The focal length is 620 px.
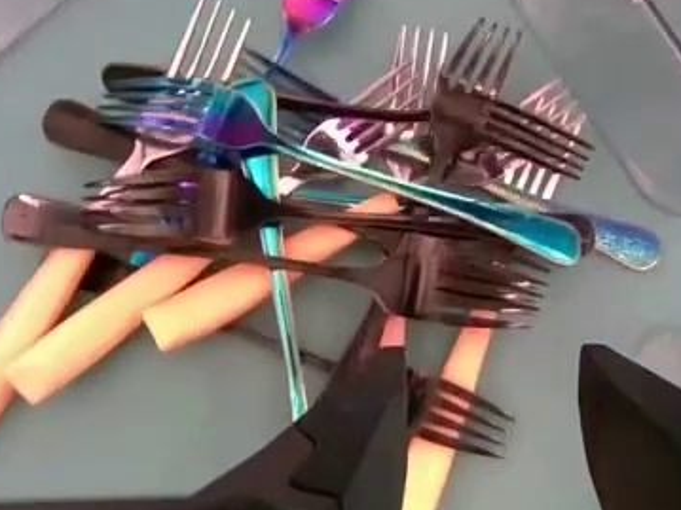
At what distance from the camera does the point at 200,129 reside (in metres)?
0.237

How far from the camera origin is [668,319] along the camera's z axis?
26.2 centimetres

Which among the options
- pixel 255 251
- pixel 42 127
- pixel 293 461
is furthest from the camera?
pixel 42 127

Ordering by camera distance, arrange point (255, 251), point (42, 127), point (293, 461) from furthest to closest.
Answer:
1. point (42, 127)
2. point (255, 251)
3. point (293, 461)

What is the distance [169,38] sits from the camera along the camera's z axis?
0.942ft

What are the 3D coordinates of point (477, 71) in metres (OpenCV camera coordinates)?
(0.064, -0.085, 0.284)

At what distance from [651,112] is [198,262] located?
0.712 ft

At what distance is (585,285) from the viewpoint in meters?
0.265

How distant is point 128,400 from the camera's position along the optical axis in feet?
0.844

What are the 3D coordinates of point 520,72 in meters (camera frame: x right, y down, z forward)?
(0.085, -0.086, 0.285)

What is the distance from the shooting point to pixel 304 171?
0.256 m

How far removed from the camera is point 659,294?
0.264 metres

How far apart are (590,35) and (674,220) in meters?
0.098

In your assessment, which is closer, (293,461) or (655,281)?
(293,461)

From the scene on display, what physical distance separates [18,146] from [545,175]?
0.741ft

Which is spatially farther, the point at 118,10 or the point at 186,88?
the point at 118,10

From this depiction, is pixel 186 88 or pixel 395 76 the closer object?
pixel 186 88

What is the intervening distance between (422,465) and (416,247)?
8.7cm

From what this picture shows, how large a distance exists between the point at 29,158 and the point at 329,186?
0.125m

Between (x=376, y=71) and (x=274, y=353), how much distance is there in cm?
13.4

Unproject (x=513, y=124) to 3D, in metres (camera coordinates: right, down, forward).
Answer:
(0.076, -0.057, 0.265)

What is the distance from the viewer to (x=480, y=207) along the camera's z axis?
0.246m

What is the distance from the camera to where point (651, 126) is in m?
0.279
